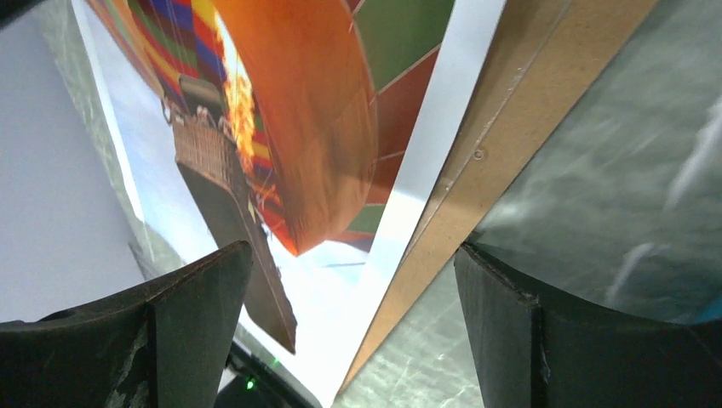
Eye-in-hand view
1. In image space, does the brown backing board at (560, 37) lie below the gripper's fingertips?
No.
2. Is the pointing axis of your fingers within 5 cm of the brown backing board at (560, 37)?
No.
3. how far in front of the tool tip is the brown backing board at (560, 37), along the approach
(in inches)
Around 0.5 in.
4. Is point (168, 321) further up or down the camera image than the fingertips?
Down.
